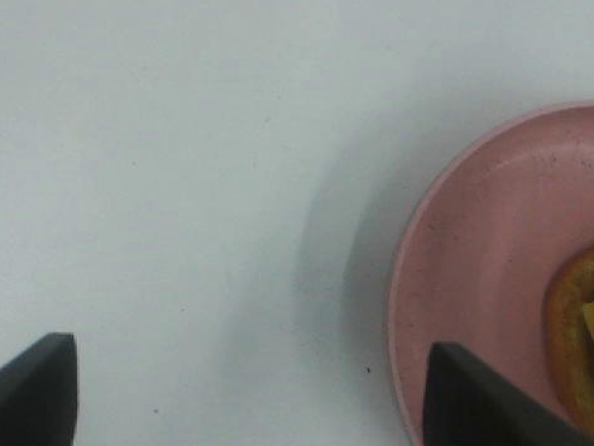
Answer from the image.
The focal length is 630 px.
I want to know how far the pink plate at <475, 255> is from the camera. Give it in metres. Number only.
0.281
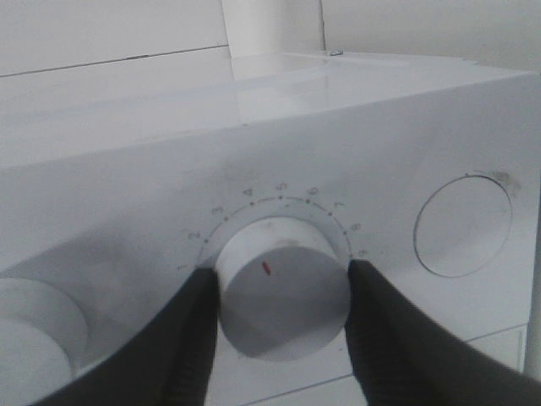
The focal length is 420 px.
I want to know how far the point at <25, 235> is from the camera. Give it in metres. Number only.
0.112
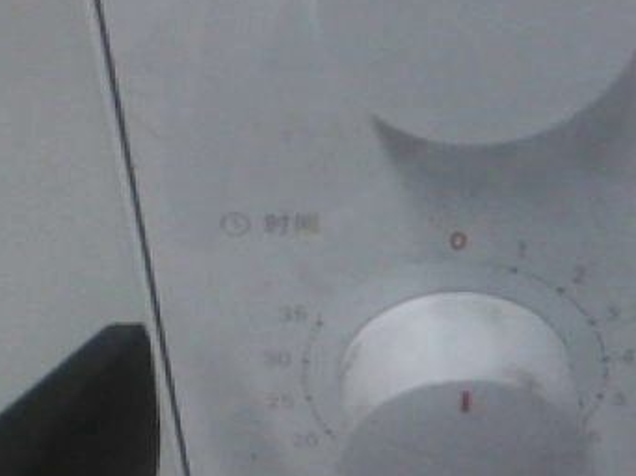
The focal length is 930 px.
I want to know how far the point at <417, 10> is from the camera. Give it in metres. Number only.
0.098
